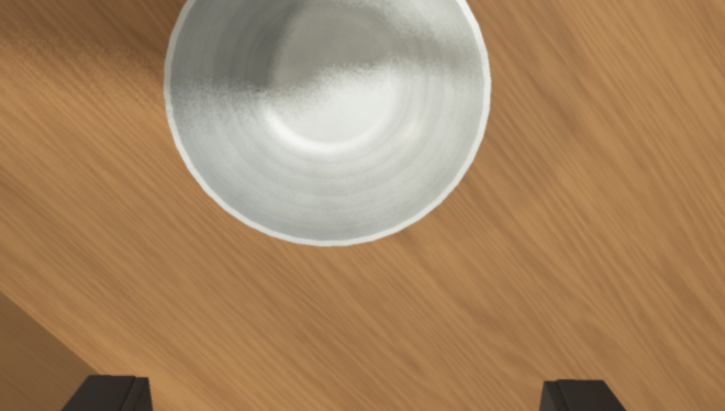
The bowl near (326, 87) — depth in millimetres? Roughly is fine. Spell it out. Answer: three hundred fifty-two millimetres
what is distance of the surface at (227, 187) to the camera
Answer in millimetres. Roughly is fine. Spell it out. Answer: three hundred forty-four millimetres
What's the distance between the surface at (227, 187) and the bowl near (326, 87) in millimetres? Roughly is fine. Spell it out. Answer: seventy-four millimetres
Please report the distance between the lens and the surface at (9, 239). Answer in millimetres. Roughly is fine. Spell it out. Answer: three hundred eighty-eight millimetres
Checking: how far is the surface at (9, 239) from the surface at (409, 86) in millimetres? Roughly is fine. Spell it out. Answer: two hundred forty-eight millimetres
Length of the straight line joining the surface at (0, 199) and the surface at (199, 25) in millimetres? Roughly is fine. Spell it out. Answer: one hundred sixty-six millimetres
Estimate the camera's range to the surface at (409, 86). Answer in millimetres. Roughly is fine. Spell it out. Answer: three hundred fifty-three millimetres
